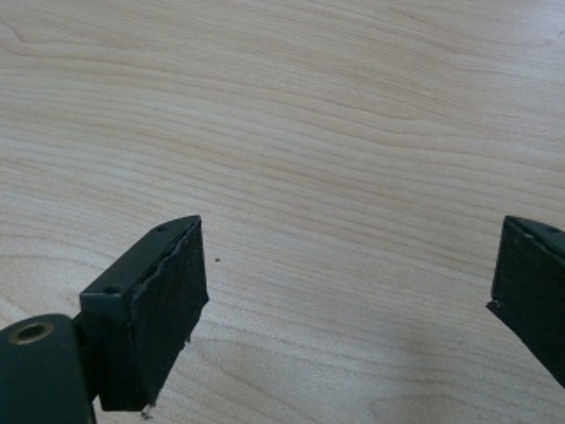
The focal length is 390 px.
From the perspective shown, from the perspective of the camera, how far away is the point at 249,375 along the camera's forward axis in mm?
122

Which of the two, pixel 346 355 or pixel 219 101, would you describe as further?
pixel 219 101

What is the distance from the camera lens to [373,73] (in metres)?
0.202

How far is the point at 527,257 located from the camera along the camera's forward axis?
7.9 cm

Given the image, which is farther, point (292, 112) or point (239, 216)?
point (292, 112)

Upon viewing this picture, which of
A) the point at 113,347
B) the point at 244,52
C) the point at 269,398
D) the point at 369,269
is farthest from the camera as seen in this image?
the point at 244,52

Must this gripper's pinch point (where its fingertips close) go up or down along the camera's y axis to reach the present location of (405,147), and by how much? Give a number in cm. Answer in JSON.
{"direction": "up", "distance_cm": 3.6}

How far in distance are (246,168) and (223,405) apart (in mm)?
93

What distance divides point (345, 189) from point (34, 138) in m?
0.143

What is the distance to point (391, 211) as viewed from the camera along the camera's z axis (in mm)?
153

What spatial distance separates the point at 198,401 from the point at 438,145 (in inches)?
5.58

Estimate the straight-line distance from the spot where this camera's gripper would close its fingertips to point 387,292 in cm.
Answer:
3.7

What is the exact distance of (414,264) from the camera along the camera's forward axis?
0.459ft

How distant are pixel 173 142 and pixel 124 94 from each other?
1.75 inches

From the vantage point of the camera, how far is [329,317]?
13.1 cm

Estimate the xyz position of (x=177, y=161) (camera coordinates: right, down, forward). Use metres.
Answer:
(-0.045, -0.022, 0.173)

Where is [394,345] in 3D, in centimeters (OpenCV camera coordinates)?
(3.7, 4.4, 12.5)

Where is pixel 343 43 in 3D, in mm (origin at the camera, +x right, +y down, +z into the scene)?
(35, -97, 217)

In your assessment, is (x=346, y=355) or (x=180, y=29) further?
(x=180, y=29)

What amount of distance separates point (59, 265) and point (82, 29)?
0.155m

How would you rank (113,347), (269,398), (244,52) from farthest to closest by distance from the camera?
(244,52) > (269,398) > (113,347)

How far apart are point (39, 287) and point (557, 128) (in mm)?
231

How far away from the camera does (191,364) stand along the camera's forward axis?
12.5 centimetres

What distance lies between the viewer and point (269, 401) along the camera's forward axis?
118 millimetres

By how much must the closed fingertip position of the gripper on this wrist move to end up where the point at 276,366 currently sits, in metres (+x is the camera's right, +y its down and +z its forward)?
(-0.020, 0.043, 0.012)

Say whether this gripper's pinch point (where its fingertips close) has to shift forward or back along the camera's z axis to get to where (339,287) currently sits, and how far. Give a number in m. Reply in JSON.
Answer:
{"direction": "forward", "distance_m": 0.025}

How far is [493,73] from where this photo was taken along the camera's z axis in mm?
199
